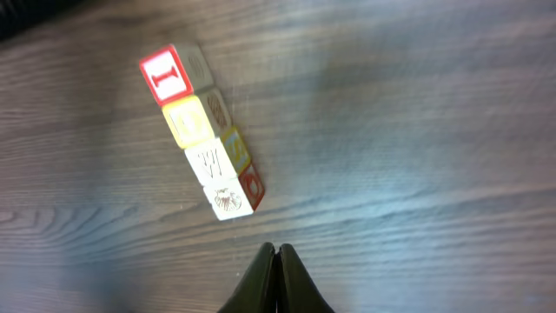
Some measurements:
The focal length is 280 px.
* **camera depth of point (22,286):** 38.8 cm
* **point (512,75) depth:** 15.4 cm
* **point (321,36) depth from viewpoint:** 17.0 cm
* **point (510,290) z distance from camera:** 20.4 cm
